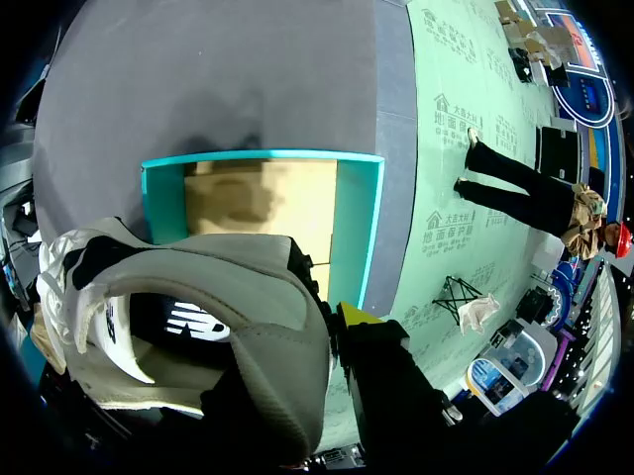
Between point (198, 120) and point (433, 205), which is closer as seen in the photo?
point (198, 120)

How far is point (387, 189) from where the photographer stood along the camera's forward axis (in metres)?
1.337

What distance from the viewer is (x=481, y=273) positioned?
216.9 centimetres

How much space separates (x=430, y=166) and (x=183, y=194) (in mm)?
1561

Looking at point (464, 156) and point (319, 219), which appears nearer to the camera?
point (319, 219)

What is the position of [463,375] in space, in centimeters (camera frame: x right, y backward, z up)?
(413.6, -390.5, -431.9)

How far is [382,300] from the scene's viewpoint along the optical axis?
64.92 inches

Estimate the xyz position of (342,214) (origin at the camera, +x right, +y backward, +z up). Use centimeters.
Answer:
(3.6, -36.4, 2.4)

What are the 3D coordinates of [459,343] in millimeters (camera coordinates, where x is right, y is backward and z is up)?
(2536, -2810, -2140)

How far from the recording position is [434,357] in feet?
8.534

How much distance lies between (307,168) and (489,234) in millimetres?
2623

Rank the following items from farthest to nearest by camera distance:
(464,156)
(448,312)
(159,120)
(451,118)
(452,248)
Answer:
1. (448,312)
2. (452,248)
3. (464,156)
4. (451,118)
5. (159,120)

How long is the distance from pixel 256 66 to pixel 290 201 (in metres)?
0.261

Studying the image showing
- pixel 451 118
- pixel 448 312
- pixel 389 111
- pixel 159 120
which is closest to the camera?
pixel 159 120

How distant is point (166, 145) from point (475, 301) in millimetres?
2378

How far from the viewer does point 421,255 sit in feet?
5.342

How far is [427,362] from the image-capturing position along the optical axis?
2578 mm

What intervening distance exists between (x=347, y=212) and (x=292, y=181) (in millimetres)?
108

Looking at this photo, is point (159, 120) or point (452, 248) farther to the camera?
point (452, 248)

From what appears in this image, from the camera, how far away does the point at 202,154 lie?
18.8cm

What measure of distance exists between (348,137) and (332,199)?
0.124m

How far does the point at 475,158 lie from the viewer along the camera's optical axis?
143.4 centimetres

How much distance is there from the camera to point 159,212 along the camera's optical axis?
0.713ft
